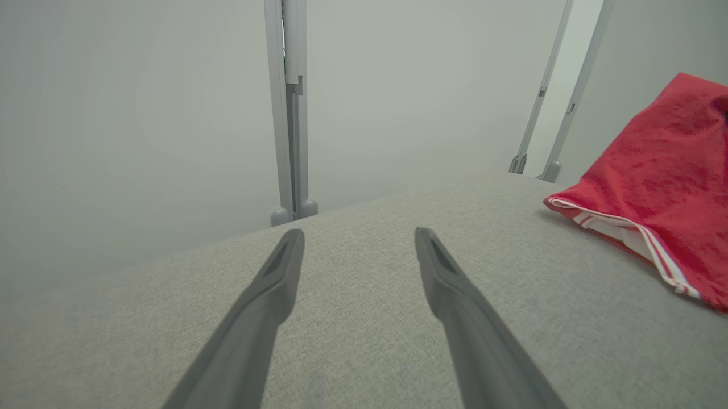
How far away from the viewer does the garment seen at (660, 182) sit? Maybe 30 centimetres.
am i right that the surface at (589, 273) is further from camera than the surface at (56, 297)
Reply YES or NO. YES
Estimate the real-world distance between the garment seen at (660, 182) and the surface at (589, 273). They're about 15 centimetres apart.
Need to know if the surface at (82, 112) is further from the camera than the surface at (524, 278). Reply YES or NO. YES
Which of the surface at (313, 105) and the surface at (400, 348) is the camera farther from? The surface at (313, 105), I'd say.
